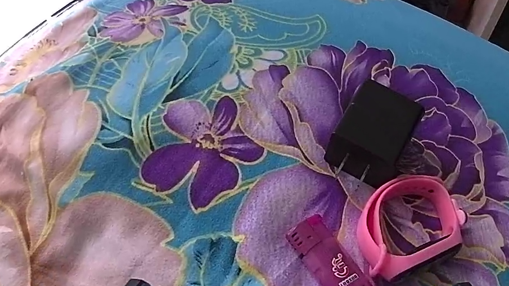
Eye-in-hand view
Camera directions only: what left/right, up/down and forward/back move takes the pink watch near (411, 230) to the black charger near (375, 131)?
Answer:
left 2.0cm / up 5.2cm / forward 0.2cm
Quick check: is the black charger less than 6.9cm wide?
Answer:
yes
